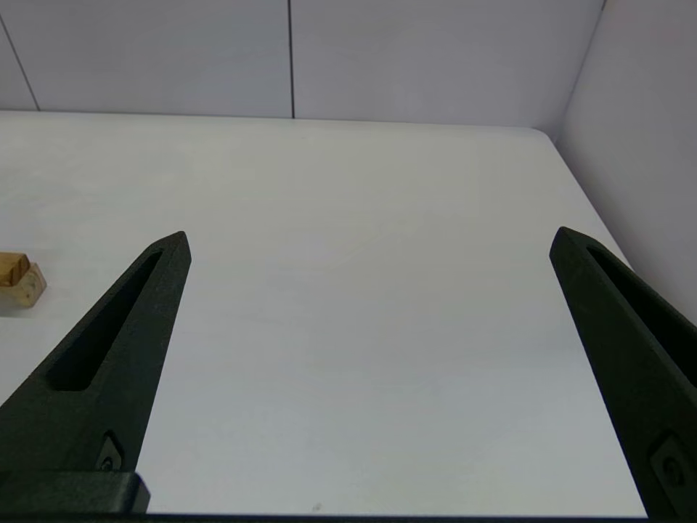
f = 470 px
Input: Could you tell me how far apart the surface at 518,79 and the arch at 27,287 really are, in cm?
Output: 61.8
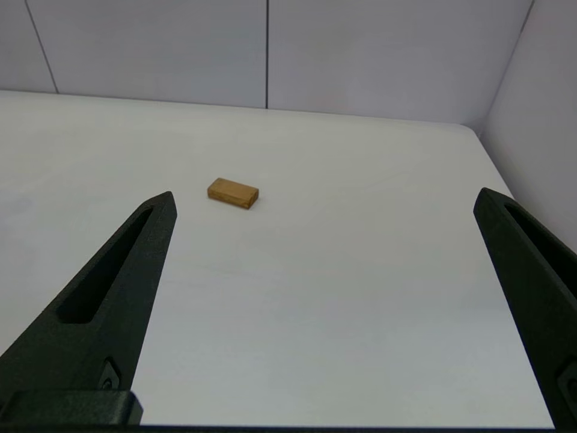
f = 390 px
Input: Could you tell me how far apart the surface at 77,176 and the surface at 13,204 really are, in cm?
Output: 8.1
